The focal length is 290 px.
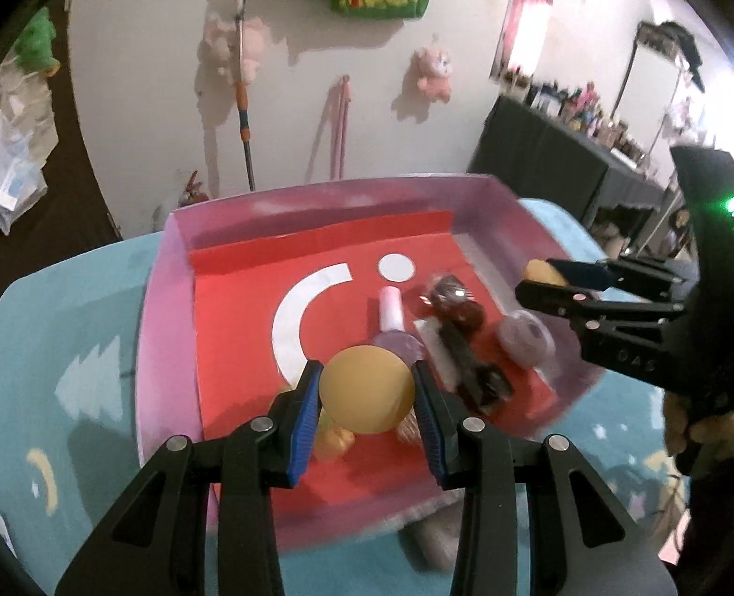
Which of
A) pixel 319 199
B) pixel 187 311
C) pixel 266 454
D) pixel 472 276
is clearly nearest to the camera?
pixel 266 454

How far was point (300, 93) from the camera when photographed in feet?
2.816

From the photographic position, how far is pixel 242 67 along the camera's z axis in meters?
0.617

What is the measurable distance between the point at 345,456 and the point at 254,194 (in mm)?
199

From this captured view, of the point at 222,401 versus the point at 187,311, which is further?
the point at 187,311

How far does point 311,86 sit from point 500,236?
975 mm

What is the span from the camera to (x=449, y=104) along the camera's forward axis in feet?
3.500

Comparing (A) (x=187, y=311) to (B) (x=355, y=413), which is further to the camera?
(A) (x=187, y=311)

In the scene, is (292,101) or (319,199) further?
(292,101)

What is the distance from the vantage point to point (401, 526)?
0.136 metres

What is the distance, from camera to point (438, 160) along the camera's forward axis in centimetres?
131.9

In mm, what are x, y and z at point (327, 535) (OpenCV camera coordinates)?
(-19, 115, 104)

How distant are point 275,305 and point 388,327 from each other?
9.0cm

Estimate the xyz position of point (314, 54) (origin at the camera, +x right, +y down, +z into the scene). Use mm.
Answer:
(-186, -864, 747)

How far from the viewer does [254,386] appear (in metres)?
0.180

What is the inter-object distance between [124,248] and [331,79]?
982mm

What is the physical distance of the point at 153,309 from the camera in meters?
0.136

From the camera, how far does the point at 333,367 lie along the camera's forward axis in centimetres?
10.9

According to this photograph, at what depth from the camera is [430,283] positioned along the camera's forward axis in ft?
0.731

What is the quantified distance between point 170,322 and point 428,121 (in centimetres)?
132.3

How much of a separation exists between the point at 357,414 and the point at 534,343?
165 millimetres

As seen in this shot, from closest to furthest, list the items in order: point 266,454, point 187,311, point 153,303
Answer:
point 266,454 < point 153,303 < point 187,311

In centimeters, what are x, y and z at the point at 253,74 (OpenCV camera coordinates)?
(-36.0, -70.9, 66.7)
